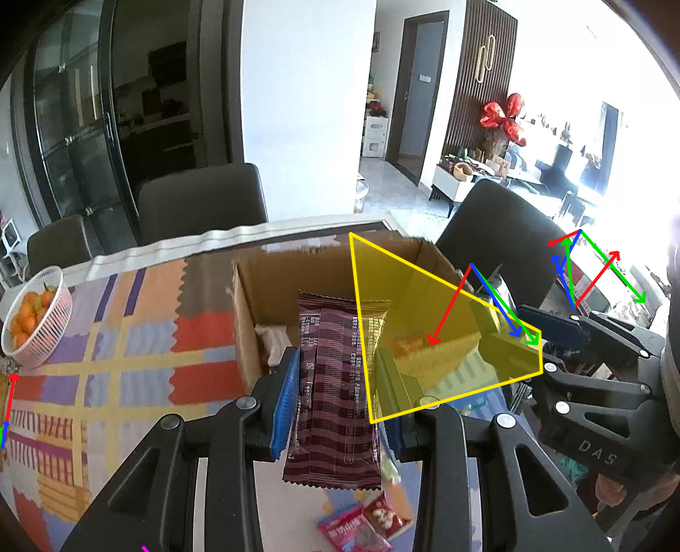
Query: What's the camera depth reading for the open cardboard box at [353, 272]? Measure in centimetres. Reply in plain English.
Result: In this image, the depth of the open cardboard box at [353, 272] is roughly 32.2 centimeters.
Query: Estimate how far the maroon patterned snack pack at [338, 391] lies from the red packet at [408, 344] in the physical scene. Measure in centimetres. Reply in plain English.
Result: The maroon patterned snack pack at [338, 391] lies at a distance from the red packet at [408, 344] of about 24.9 centimeters.
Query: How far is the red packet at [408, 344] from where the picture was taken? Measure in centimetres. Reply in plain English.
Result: In camera coordinates, the red packet at [408, 344] has a depth of 33.9 centimeters.
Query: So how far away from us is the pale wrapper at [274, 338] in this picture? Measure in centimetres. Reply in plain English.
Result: The pale wrapper at [274, 338] appears at a camera distance of 32.4 centimeters.
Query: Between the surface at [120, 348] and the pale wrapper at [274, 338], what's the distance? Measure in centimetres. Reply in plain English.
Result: The distance separating the surface at [120, 348] and the pale wrapper at [274, 338] is roughly 29.1 centimeters.
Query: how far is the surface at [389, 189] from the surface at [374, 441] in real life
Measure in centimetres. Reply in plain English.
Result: Measured in 3D, the distance from the surface at [374, 441] to the surface at [389, 189] is 274.4 centimeters.
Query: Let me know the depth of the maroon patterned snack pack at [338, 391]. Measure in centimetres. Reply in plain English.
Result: The maroon patterned snack pack at [338, 391] is at a depth of 11.0 centimeters.
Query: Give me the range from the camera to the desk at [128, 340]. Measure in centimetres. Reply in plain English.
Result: The distance between the lens and the desk at [128, 340] is 33.6 centimeters.
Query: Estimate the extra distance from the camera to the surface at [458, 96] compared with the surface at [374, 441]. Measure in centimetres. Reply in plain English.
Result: Along the optical axis, the surface at [458, 96] is offset behind the surface at [374, 441] by 158.7 centimeters.
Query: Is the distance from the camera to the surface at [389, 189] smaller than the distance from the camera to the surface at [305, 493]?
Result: No
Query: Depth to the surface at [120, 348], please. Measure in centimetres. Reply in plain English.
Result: The picture puts the surface at [120, 348] at a depth of 32.3 centimeters.
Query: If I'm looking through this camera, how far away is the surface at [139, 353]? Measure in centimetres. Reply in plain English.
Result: In camera coordinates, the surface at [139, 353] has a depth of 32.3 centimeters.
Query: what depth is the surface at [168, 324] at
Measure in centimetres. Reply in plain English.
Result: The distance from the camera to the surface at [168, 324] is 37.1 centimeters.
